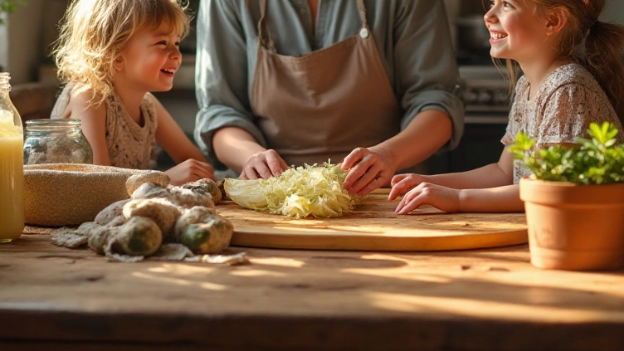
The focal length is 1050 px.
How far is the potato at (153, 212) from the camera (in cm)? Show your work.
Edge pixels: (126, 202), (175, 223)
True size: about 7.7 cm
Size in the image = sqrt((175 - 126)^2 + (223 - 202)^2) = 53 px
Depth = focal length * true size / size in the image = 1050 * 7.7 / 53 = 152.5 cm
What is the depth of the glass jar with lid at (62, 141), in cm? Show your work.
Edge pixels: (23, 147), (91, 146)
True size: about 11.5 cm
Size in the image = sqrt((91 - 23)^2 + (147 - 146)^2) = 68 px
Depth = focal length * true size / size in the image = 1050 * 11.5 / 68 = 177.6 cm
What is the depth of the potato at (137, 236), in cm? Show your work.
Edge pixels: (113, 238), (162, 238)
True size: about 6.8 cm
Size in the image = 162 - 113 = 49 px
Depth = focal length * true size / size in the image = 1050 * 6.8 / 49 = 145.7 cm
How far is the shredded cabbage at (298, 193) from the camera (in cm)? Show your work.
Edge pixels: (224, 190), (345, 177)
True size: about 20.3 cm
Size in the image = sqrt((345 - 224)^2 + (190 - 177)^2) = 122 px
Depth = focal length * true size / size in the image = 1050 * 20.3 / 122 = 174.7 cm
